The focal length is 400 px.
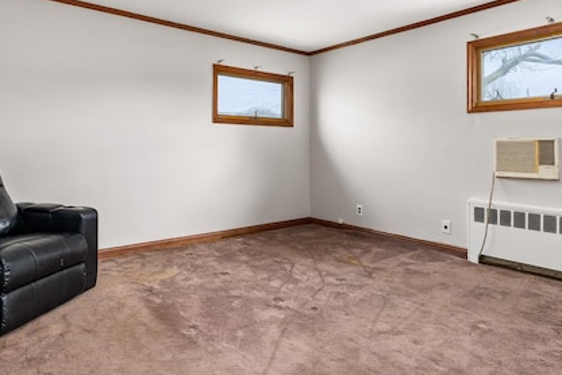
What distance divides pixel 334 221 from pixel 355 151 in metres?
0.98

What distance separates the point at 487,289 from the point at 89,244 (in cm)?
296

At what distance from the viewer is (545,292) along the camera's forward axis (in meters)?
3.17

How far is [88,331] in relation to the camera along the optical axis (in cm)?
226

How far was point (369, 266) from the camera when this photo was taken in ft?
12.1

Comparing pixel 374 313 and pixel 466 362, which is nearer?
pixel 466 362

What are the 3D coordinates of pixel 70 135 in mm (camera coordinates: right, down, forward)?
(-1907, -473, 3414)

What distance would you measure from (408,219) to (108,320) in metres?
3.27

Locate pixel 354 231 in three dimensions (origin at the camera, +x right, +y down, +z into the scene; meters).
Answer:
(0.88, 0.52, 5.04)

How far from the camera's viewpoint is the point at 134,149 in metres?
3.83

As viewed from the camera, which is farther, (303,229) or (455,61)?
(303,229)

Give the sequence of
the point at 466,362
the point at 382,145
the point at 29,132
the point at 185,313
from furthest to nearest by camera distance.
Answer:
the point at 382,145, the point at 29,132, the point at 185,313, the point at 466,362

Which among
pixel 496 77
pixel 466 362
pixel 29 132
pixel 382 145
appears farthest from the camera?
pixel 382 145

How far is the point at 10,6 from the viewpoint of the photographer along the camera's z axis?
301 centimetres

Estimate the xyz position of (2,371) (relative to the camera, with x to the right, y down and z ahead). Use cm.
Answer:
(-130, 85, 182)

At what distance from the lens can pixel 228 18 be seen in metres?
3.91

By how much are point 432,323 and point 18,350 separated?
2.32m

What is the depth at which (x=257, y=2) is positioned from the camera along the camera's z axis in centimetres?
350

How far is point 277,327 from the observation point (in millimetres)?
2426

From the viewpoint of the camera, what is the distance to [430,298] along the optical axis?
117 inches

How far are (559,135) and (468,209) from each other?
973mm

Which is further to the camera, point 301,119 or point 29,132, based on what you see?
point 301,119

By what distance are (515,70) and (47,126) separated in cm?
421
